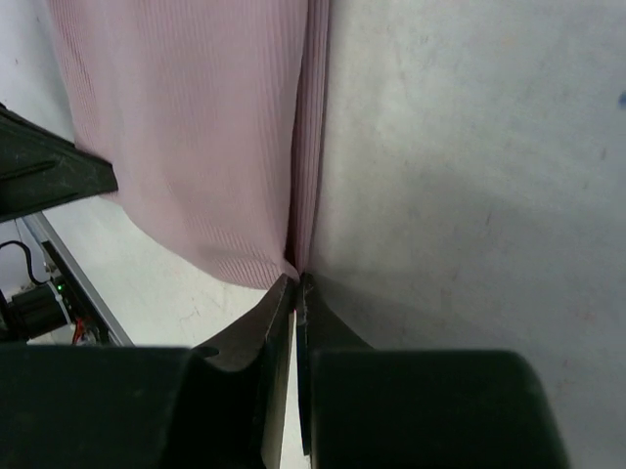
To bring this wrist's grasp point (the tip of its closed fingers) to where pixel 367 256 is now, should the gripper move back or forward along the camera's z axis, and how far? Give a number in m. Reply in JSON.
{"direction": "back", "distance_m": 0.025}

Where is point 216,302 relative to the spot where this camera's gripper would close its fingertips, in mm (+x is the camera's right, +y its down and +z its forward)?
(-48, 18, 66)

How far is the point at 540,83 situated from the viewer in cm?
7.6

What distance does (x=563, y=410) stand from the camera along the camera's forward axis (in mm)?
95

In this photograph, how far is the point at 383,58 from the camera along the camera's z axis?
9.8 cm

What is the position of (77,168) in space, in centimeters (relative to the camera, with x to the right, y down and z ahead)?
(-14.3, -4.4, 23.1)

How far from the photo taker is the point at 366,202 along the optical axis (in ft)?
0.386

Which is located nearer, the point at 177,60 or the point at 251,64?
the point at 251,64

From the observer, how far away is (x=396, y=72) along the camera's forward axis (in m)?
0.097

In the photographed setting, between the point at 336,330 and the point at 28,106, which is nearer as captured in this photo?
the point at 336,330

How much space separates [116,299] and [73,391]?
15.16 inches

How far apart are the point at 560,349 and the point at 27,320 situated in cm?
56.5

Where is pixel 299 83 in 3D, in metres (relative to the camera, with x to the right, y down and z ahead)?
(-0.004, -0.047, 0.115)

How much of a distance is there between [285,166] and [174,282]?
15.6 centimetres

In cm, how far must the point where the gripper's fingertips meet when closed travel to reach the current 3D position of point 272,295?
3.3

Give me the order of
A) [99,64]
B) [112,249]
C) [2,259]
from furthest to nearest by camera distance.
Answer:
[2,259], [112,249], [99,64]

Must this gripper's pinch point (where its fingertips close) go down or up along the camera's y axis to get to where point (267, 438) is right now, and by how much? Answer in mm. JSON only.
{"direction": "down", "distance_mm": 17}

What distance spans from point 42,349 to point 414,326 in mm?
105

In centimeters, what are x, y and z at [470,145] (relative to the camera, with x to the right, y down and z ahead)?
(3.7, -2.2, 9.0)

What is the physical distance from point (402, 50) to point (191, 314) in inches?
8.18

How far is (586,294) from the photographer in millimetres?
83

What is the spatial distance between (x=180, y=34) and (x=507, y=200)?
0.423 feet

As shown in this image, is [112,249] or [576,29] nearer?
[576,29]

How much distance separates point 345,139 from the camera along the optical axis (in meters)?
0.115

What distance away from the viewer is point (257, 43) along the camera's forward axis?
0.374ft

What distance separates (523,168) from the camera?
0.084 metres

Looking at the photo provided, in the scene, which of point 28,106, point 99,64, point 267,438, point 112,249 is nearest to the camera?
point 267,438
